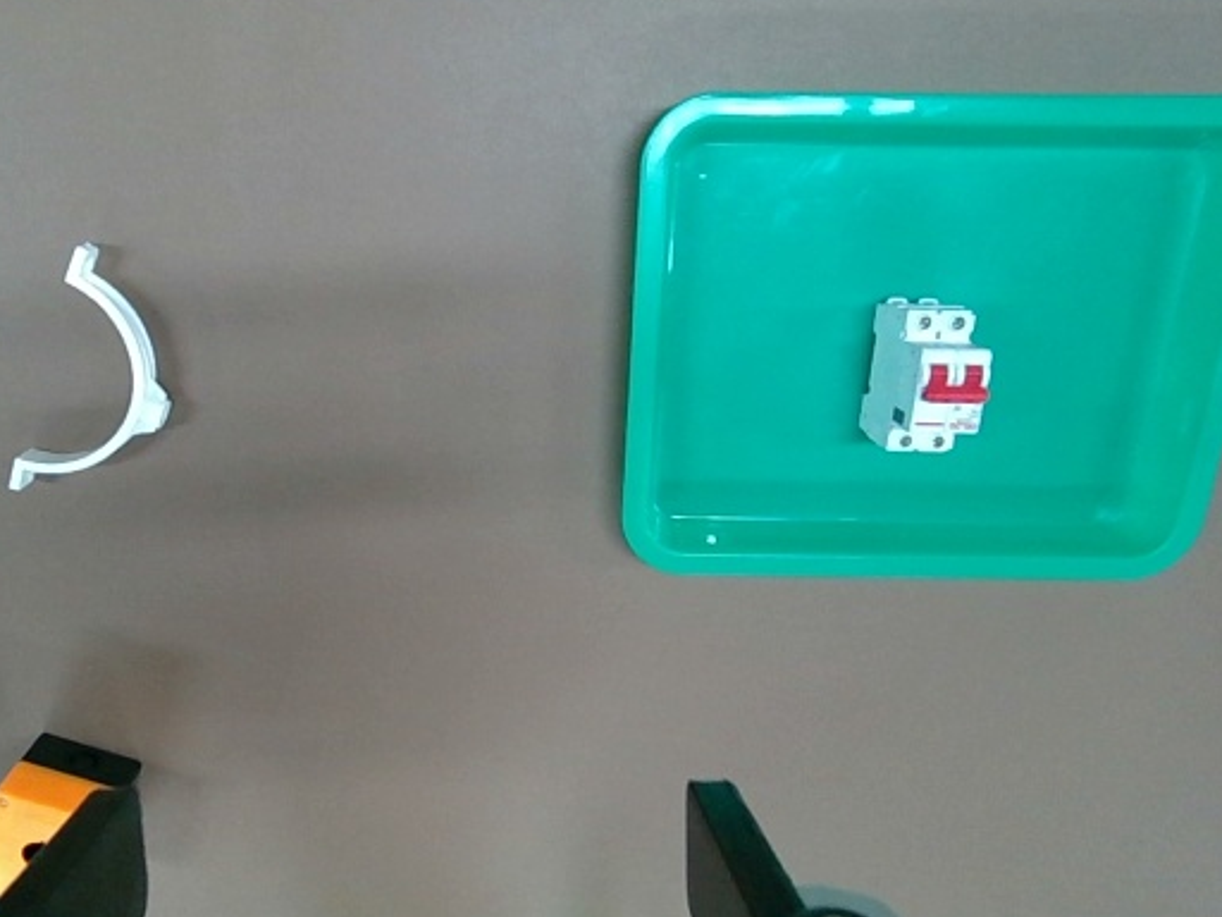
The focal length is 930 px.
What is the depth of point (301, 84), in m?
0.49
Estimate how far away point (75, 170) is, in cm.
50.7
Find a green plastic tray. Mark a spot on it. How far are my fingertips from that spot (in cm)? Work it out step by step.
Where the fingertips would meet: pixel (415, 801), depth ≈ 16.4 cm
Green plastic tray: pixel (1072, 220), depth ≈ 50.0 cm
Forward = object depth - fingertip depth = 50.0 - 16.4 = 33.6 cm
Right of the fingertips ≈ 33.7 cm
Down from the fingertips ≈ -19.3 cm
Straight-line distance = √(forward² + right² + down²) = √(33.6² + 33.7² + (-19.3)²) = 51.4 cm
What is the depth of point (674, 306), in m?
0.52
